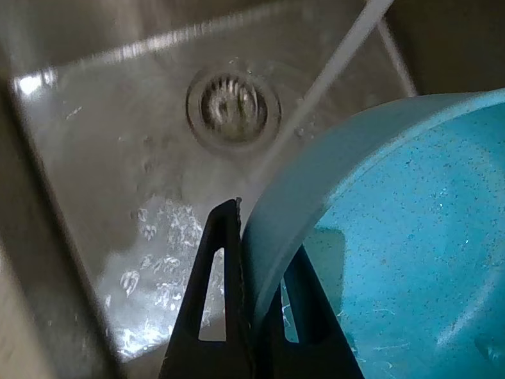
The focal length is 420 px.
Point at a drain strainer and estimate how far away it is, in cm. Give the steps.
Pixel: (231, 106)
Opposite edges: (186, 107), (279, 112)
Span in pixels = sqrt((279 - 186)^2 + (112 - 107)^2) = 93 px
True span ≈ 11.5 cm
Depth = focal length * true span / span in pixels = 420 * 11.5 / 93 = 51.9 cm
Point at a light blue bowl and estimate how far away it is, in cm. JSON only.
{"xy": [442, 202], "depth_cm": 14.4}
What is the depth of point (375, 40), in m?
0.542
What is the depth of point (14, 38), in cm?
38.3
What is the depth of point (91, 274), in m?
0.444
